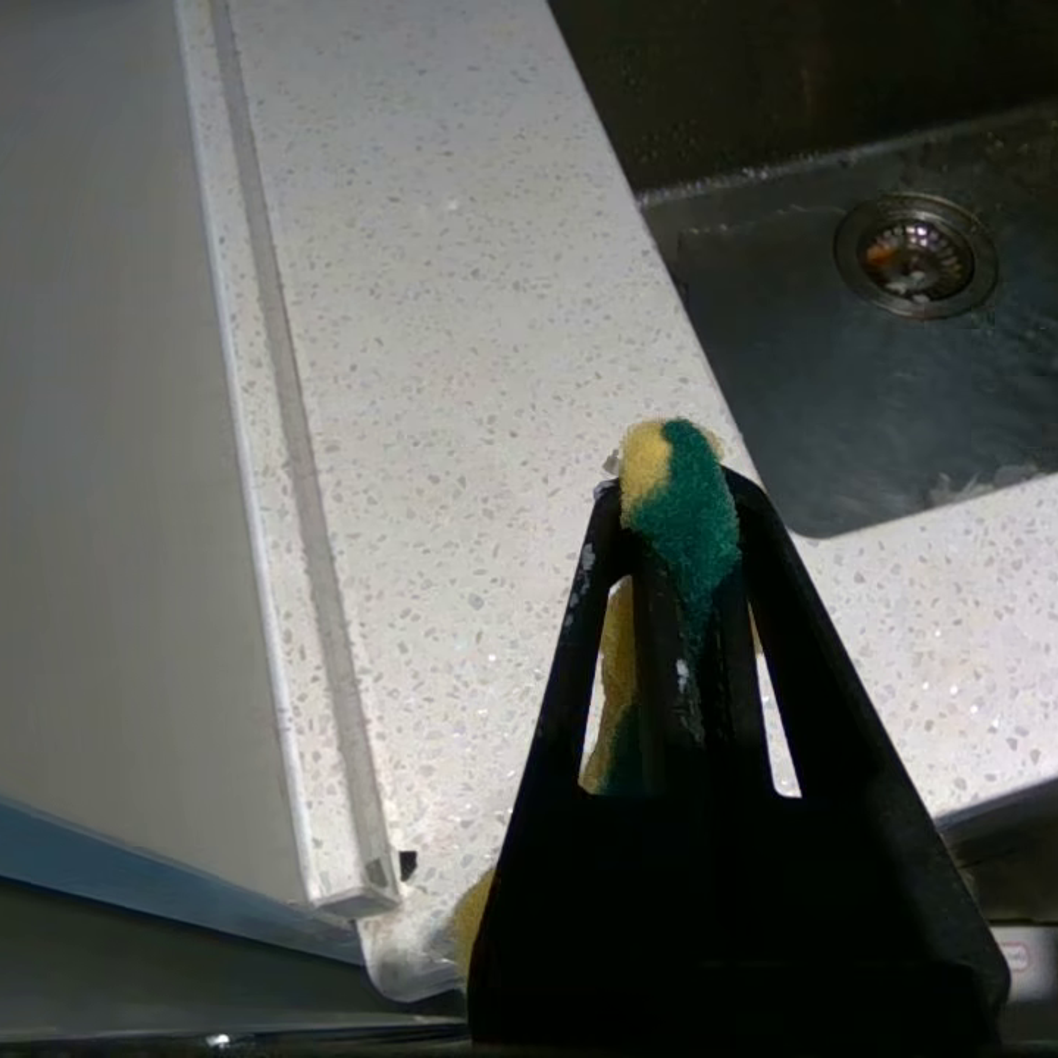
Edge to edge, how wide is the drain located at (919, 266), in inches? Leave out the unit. 4.6
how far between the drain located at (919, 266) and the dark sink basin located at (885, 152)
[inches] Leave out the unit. 4.2
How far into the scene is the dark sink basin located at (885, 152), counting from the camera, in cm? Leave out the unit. 73.3
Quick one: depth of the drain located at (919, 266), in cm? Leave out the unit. 69.6
